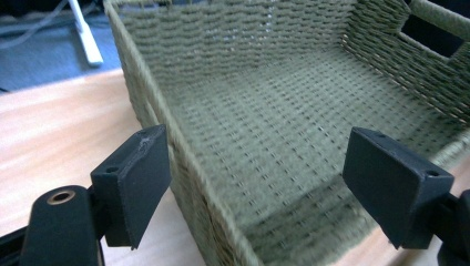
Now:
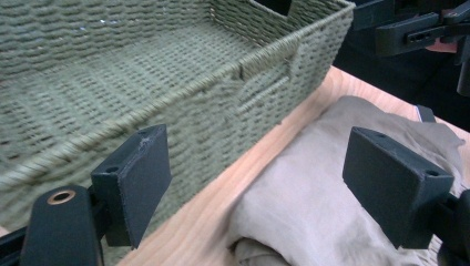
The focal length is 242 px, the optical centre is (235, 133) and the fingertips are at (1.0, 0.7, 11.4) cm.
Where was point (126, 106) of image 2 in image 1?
[265, 134]
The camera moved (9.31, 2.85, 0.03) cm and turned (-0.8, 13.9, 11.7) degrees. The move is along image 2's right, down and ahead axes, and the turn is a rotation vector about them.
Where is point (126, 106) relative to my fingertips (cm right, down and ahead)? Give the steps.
In image 1: (265, 134)
Lens distortion: small
Without the rotation = (265, 134) rotated by (0.8, -13.9, -11.7) degrees = (206, 131)
Parallax in x = 206 - 126 = 80 px
Pixels from centre = 206 - 235 = -29 px
Depth = (focal length * move right - pixels from centre * move ahead) / parallax = (242 * 9.31 - (-29) * 0.03) / 80 = (2253.02 - (-0.87)) / 80 = 2253.89 / 80 = 28.2 cm
Right of the camera = (x - centre x) * depth / focal length = (126 - 235) * 28.2 / 242 = -12.7 cm
Down from the camera = (y - centre y) * depth / focal length = (106 - 133) * 28.2 / 242 = -3.1 cm
Offset = (right, down, depth) - fingertips = (-12.7, -3.1, 28.2) - (1.0, 0.7, 11.4) = (-13.7, -3.8, 16.8) cm
Between the fingers? no
